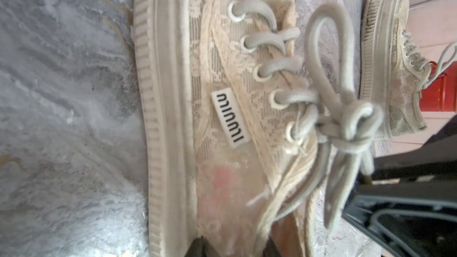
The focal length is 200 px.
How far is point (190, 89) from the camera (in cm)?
10.3
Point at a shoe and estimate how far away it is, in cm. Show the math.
Location: (242, 132)
Edges: (144, 123), (380, 123)
Apparent size = 380 - 144 = 236 px
Physical size ≈ 11.3 cm
Depth = focal length · physical size / apparent size = 200 · 11.3 / 236 = 9.6 cm
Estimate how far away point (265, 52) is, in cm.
10.7
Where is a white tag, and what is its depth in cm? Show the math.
Location: (230, 117)
Edges: (220, 90), (241, 144)
Apparent size = √((241 - 220)² + (144 - 90)²) = 58 px
Physical size ≈ 2.6 cm
Depth = focal length · physical size / apparent size = 200 · 2.6 / 58 = 9.0 cm
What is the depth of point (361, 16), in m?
0.34
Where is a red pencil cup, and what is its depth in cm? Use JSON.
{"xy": [439, 98], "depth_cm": 38.1}
